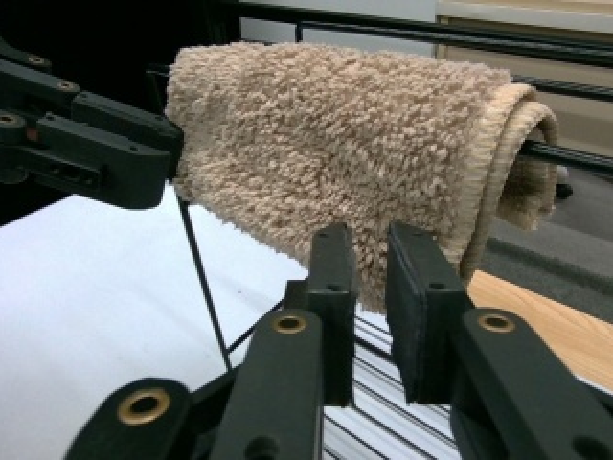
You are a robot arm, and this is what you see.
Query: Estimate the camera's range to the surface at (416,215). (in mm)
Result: 123 mm
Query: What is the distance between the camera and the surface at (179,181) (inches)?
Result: 7.2 in
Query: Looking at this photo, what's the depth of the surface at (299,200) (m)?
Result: 0.151 m
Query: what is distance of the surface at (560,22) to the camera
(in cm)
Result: 101.2 cm
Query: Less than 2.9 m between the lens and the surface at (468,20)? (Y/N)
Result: Y
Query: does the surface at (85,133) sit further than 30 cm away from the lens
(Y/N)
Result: N
